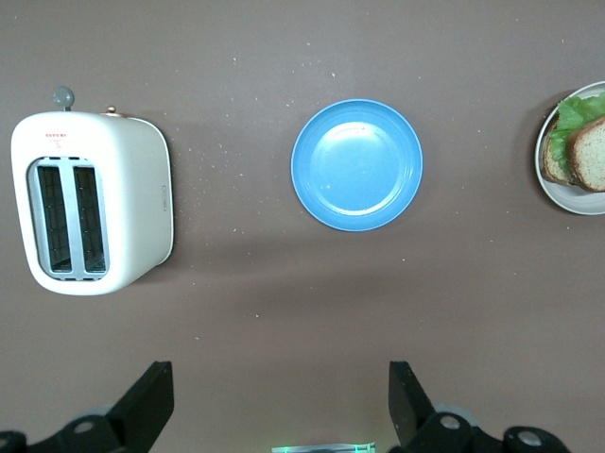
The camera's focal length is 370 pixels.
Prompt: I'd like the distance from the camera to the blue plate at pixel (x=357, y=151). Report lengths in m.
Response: It's 0.566 m away.

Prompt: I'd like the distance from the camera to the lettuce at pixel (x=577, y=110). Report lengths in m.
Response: It's 0.529 m away.

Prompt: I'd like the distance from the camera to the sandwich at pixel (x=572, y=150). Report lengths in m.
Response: It's 0.521 m away.

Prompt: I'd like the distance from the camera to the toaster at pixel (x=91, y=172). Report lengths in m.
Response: It's 0.452 m away.

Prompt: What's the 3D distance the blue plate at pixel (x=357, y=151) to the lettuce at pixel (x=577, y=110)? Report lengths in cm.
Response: approx 32.2 cm

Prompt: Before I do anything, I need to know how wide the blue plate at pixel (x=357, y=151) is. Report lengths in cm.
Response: Something like 19.9 cm.

